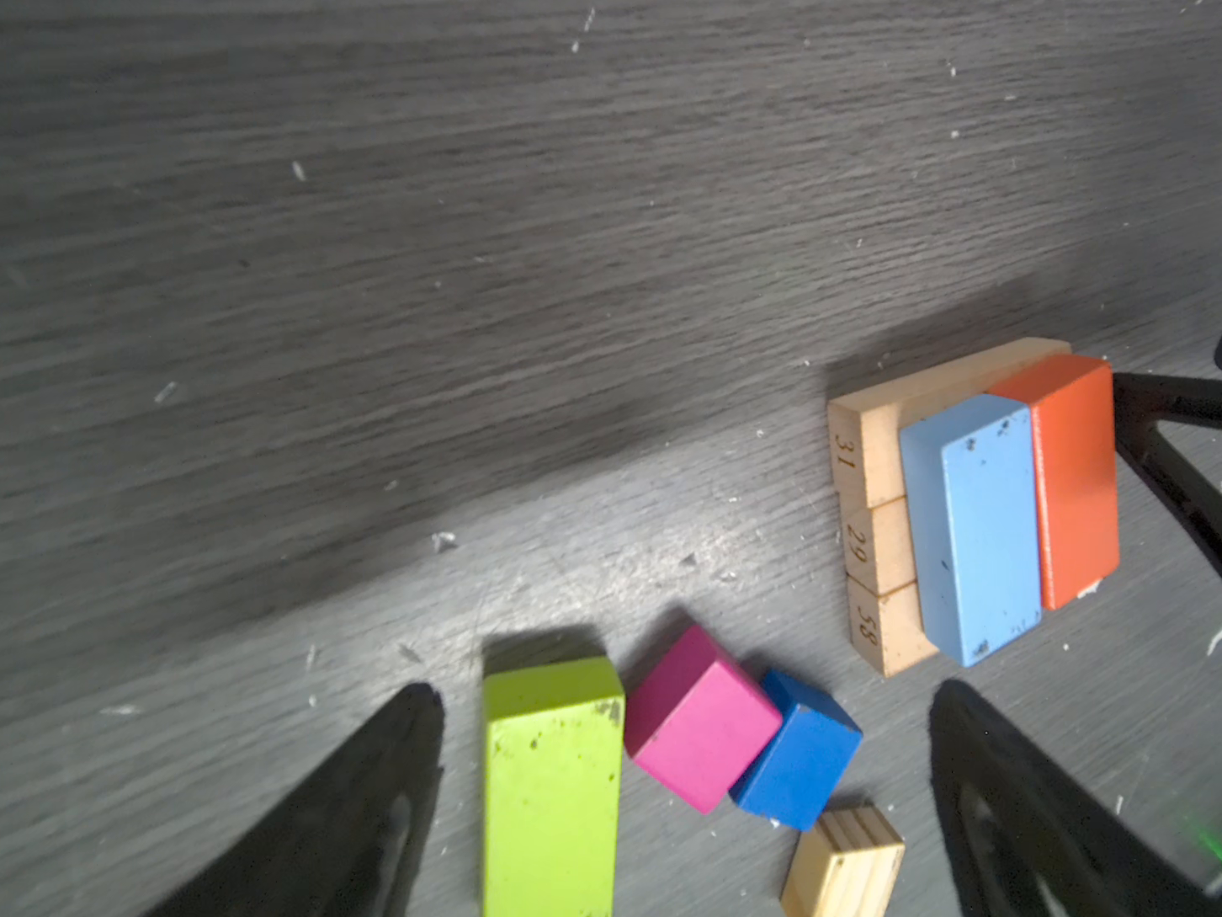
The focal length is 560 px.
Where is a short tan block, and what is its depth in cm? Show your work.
Position in the image: (852, 850)
Edges: (795, 853), (893, 883)
Size in pixels = sqrt((893 - 795)**2 + (883 - 853)**2) = 102 px
Real size ~ 3.2 cm
Depth = focal length * real size / size in pixels = 560 * 3.2 / 102 = 17.6 cm
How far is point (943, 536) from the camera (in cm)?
13.8
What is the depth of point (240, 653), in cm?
10.8
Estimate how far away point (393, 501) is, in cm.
11.4
